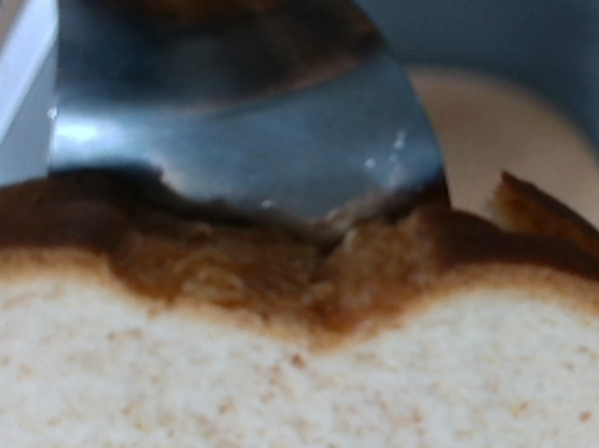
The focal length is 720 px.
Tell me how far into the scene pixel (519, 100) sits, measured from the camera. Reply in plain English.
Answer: The distance between the lens and pixel (519, 100) is 7.2 in.
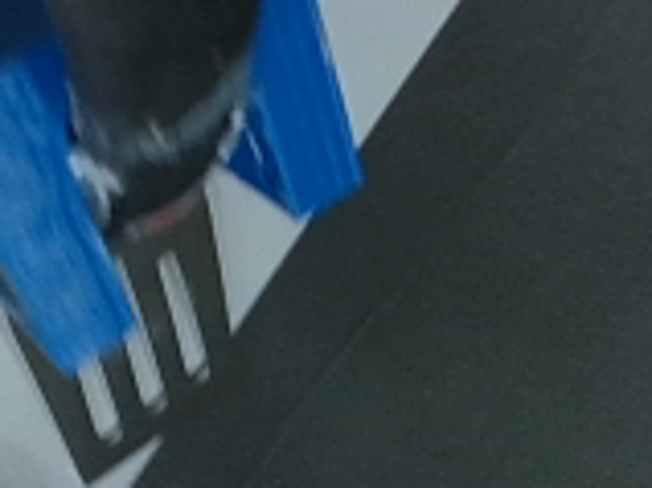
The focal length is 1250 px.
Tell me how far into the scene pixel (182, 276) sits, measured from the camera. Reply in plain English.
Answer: The distance between the lens and pixel (182, 276) is 9.7 in.
